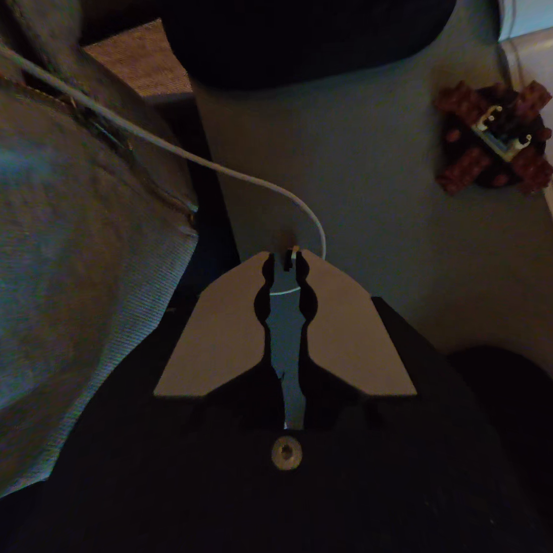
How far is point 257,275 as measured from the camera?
0.106 metres

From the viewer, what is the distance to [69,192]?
0.098m

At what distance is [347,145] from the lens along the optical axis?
16.4 centimetres

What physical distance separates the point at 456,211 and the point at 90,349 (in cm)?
21.3

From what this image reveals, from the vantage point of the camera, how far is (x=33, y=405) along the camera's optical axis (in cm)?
9.4

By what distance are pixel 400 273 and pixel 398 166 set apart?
70 mm

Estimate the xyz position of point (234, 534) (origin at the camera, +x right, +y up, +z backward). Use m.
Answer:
(-0.006, -0.040, -0.041)

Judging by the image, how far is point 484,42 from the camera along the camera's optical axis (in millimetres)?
163

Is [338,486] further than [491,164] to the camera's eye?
No

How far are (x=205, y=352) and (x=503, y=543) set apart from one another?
68mm

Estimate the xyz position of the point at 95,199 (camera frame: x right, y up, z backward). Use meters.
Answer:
(-0.073, 0.032, -0.110)

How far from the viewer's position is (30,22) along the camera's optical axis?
0.103 meters

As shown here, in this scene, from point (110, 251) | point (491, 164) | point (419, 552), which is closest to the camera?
point (419, 552)

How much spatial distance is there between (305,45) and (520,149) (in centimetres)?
14.5

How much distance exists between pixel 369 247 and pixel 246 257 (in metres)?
0.079

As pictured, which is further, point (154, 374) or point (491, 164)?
point (491, 164)

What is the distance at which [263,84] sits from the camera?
16.3 centimetres

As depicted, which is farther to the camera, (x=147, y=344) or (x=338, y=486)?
(x=147, y=344)

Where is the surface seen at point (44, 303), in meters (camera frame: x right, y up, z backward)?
(-0.076, -0.009, -0.090)

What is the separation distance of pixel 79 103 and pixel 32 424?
0.407 feet

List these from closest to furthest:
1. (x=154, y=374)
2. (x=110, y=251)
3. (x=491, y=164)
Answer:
(x=154, y=374) → (x=110, y=251) → (x=491, y=164)

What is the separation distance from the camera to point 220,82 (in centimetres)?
16.2

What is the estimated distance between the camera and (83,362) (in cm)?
10.9
